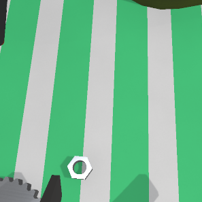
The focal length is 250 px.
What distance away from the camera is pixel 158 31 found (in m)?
0.19

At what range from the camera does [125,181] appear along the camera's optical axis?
14.9 cm

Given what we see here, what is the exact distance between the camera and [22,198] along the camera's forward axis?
5.51 inches

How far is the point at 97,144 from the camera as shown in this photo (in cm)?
15.8

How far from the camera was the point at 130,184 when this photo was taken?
14.8 cm

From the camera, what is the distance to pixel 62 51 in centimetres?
18.3

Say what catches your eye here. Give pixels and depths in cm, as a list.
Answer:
- nut [73,164]: 14.7 cm

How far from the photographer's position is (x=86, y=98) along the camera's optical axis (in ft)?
0.55

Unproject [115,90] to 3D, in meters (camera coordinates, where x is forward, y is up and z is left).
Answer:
(0.171, 0.007, -0.010)

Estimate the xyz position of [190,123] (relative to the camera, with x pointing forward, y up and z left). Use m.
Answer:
(0.161, -0.015, -0.058)

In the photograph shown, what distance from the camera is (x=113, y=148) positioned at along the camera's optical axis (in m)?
0.16
